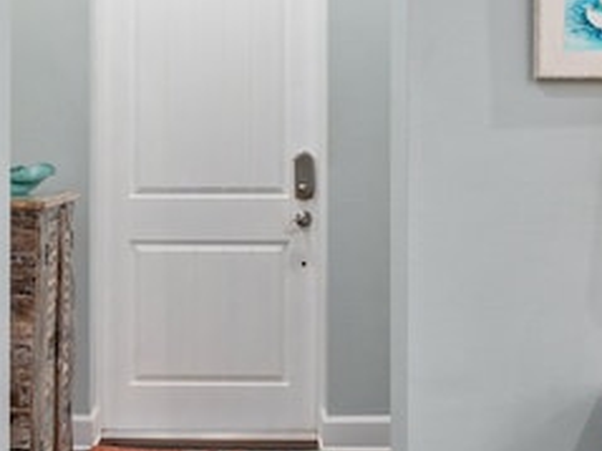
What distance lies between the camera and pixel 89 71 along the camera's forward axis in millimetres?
3464

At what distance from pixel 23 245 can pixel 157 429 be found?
1337 millimetres

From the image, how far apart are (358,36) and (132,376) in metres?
1.62

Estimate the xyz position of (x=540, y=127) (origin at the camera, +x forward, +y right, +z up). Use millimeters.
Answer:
(2216, 563, 237)

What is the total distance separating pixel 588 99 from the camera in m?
2.22

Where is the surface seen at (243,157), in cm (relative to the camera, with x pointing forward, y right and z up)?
(364, -24, 27)

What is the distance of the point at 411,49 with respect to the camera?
2.18 m

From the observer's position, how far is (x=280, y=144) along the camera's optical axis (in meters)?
3.65

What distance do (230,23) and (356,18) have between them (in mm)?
501

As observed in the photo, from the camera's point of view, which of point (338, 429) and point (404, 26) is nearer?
point (404, 26)

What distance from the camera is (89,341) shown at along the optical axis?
11.7 ft

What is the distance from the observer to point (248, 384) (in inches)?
147

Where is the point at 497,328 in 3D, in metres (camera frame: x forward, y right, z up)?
(2.24, 0.46, -0.24)

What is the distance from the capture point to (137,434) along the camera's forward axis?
12.1 feet

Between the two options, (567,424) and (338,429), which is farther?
(338,429)

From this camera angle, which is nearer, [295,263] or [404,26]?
[404,26]

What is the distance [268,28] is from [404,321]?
1.73 metres

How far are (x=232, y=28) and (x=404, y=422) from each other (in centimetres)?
190

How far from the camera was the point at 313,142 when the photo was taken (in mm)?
3659

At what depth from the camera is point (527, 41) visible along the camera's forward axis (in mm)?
2196

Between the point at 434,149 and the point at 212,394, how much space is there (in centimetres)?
187
